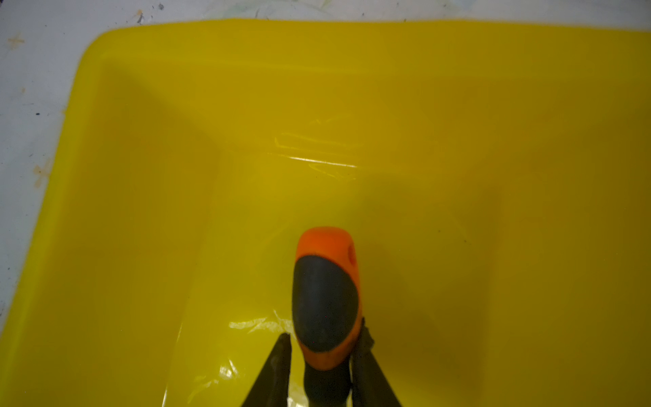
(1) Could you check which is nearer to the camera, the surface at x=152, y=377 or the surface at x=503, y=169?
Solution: The surface at x=503, y=169 sits closer.
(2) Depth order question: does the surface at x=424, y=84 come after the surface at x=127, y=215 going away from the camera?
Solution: No
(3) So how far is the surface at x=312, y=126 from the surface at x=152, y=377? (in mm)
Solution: Looks like 151 mm.
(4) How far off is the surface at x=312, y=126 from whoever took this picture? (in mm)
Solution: I'd estimate 99 mm.
